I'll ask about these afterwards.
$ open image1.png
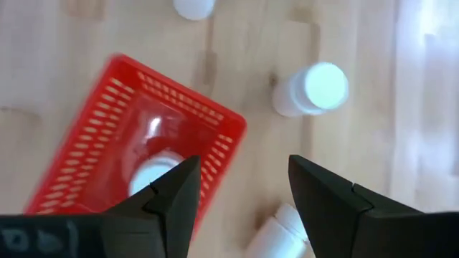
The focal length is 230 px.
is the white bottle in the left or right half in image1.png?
right
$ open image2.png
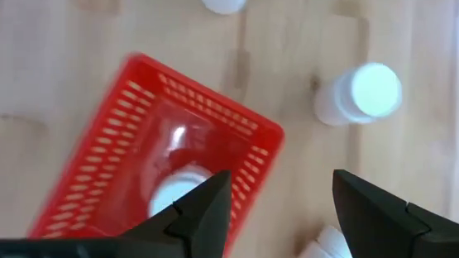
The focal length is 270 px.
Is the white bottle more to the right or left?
right
